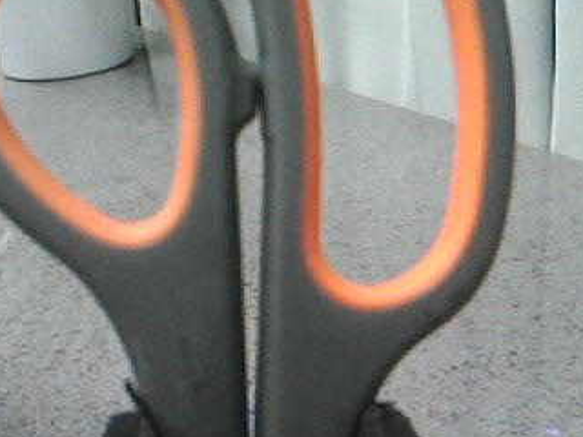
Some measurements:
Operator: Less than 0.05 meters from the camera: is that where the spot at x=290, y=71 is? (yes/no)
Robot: No.
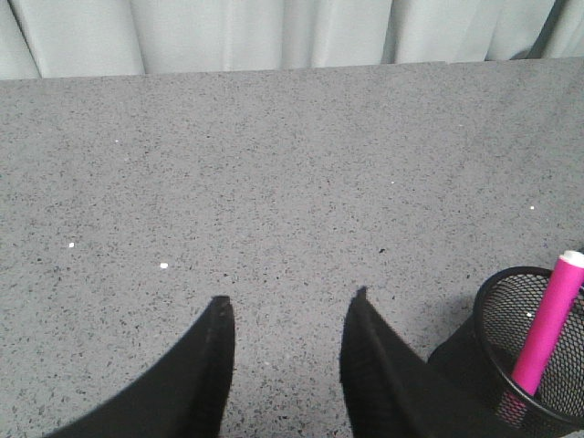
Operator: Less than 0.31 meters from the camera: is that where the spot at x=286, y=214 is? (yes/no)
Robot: No.
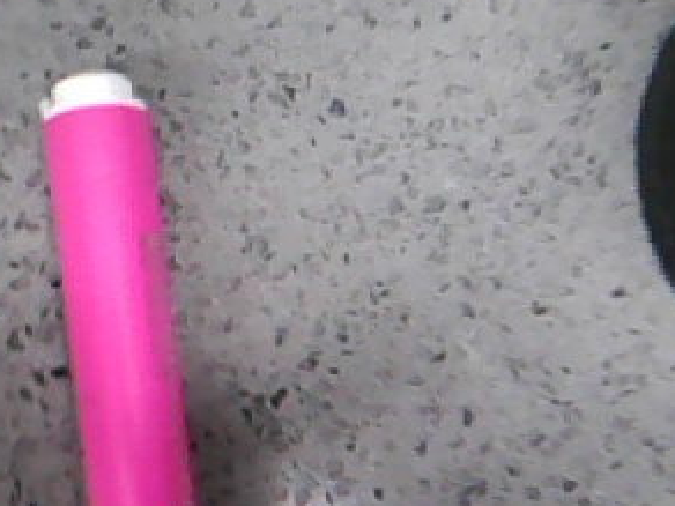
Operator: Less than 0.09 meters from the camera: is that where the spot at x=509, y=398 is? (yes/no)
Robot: No.
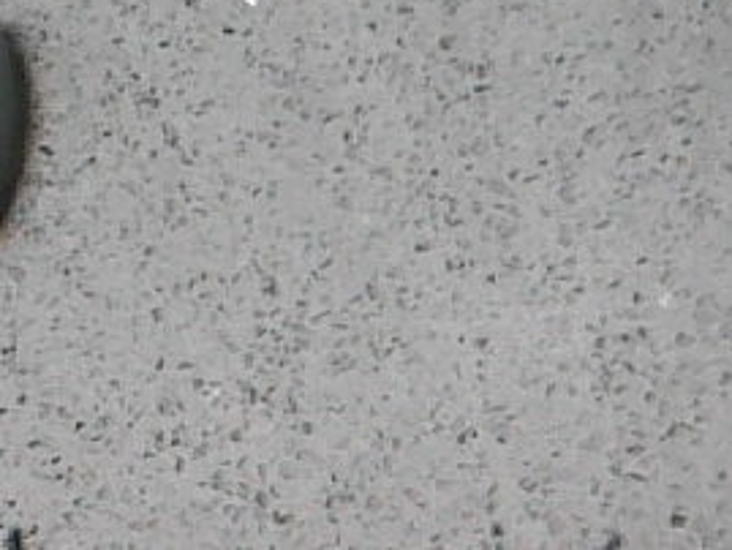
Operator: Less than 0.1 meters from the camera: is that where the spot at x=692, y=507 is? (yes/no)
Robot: No.
